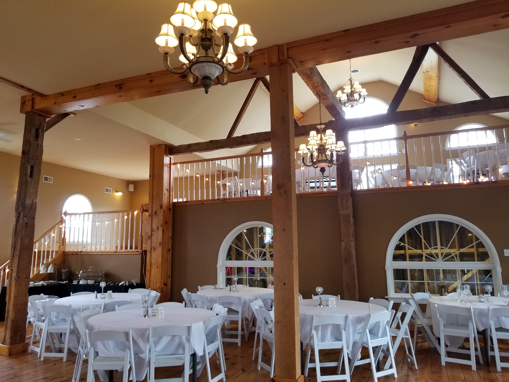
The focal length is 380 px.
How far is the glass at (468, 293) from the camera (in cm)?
568.8
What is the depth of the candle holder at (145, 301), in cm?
464.2
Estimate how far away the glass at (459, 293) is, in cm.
556.2
